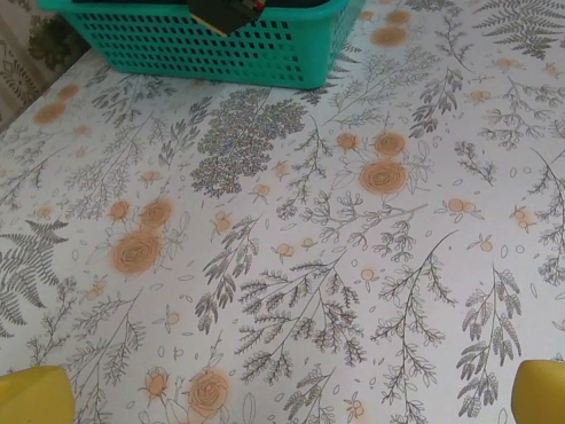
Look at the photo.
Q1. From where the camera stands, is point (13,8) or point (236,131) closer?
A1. point (236,131)

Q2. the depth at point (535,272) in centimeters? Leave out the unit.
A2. 30.5

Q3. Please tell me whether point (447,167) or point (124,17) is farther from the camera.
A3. point (124,17)

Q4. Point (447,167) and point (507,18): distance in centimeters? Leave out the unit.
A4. 23.8

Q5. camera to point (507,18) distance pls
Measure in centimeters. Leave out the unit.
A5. 49.3

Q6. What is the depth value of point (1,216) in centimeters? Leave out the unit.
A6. 43.6

